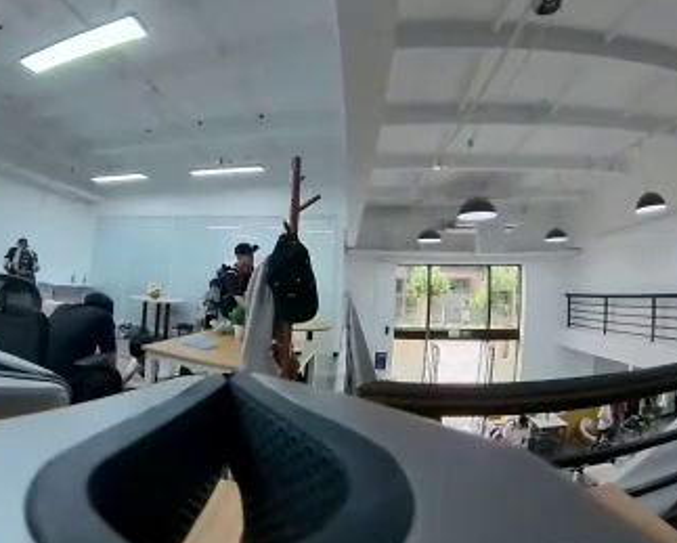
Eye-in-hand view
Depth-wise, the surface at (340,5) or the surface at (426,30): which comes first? The surface at (340,5).
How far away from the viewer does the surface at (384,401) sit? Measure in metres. 0.829 meters.
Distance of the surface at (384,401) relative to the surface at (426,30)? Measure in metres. 3.239 meters.
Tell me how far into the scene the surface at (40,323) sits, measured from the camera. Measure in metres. 0.966 meters.
